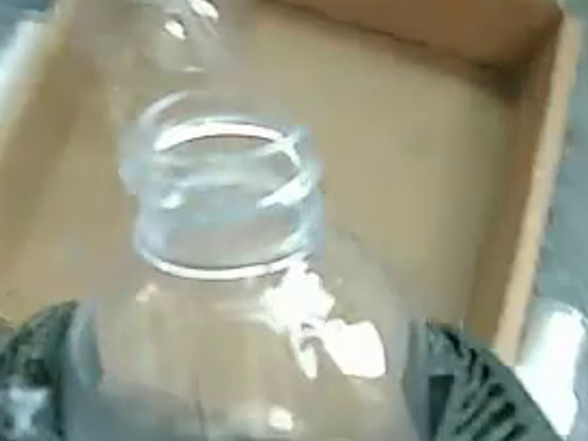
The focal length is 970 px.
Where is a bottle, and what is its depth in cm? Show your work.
Pixel: (244, 394)
Edges: (63, 383), (425, 383)
Apparent size = 425 - 63 = 362 px
True size ≈ 4.2 cm
Depth = focal length * true size / apparent size = 970 * 4.2 / 362 = 11.3 cm
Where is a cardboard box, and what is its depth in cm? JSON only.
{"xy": [425, 74], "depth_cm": 33.8}
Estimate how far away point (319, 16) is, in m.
0.345
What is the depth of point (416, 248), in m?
0.309
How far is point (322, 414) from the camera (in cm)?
11.0
